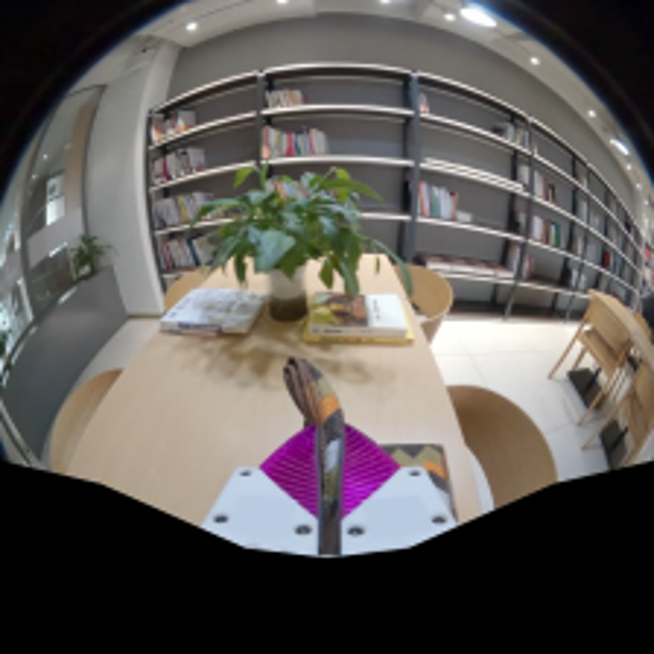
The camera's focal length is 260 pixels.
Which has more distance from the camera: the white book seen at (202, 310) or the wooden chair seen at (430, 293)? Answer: The wooden chair
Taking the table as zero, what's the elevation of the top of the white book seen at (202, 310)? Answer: About 1.5 inches
